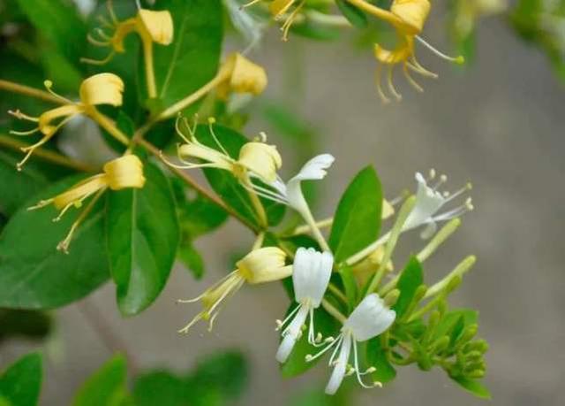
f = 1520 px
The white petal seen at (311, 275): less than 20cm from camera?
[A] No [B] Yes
A
